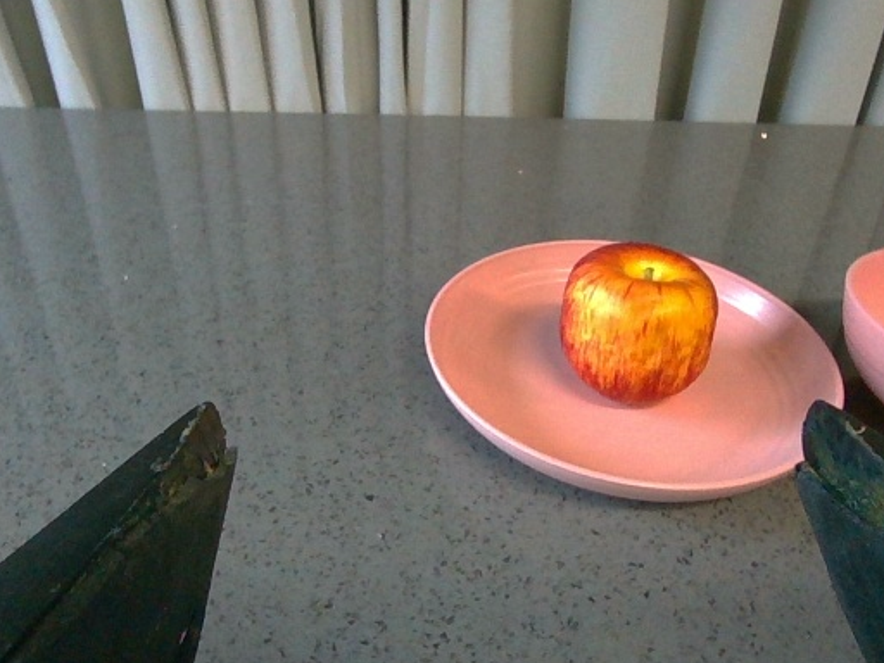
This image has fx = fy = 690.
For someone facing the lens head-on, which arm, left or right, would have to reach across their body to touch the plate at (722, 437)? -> right
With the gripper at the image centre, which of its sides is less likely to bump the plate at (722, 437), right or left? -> left
